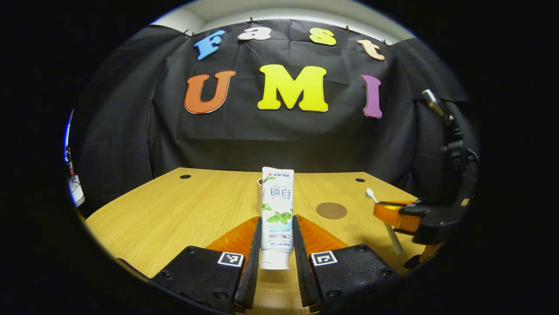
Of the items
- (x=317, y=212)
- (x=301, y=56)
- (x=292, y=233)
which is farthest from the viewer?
(x=301, y=56)

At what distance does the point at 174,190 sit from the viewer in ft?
1.27

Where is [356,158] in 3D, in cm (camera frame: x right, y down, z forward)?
(43.1, -1.2, 67.5)

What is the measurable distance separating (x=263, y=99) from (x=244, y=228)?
656 millimetres

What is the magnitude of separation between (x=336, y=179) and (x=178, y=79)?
1091mm

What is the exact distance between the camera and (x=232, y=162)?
679 millimetres

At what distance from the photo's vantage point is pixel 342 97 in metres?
0.61

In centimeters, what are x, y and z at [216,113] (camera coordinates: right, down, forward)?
(-30.8, -27.4, 62.8)

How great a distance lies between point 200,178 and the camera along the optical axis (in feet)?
1.79

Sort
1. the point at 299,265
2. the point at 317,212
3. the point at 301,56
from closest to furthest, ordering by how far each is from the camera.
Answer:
1. the point at 299,265
2. the point at 317,212
3. the point at 301,56

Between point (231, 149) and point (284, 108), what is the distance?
13.44 inches

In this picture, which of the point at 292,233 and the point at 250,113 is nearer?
the point at 292,233

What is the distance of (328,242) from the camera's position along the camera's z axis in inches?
3.28

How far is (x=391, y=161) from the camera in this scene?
66.0 cm

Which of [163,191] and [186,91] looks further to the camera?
[186,91]

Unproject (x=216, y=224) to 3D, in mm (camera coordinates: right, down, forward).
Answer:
(-138, 165, 265)

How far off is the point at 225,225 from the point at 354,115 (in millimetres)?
766

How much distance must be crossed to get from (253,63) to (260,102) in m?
0.29

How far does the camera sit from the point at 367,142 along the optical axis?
647 millimetres

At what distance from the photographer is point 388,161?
66.3cm

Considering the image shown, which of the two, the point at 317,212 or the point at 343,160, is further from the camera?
the point at 343,160

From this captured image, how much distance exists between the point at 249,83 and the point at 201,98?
27.9cm

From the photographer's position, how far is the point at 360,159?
0.67m
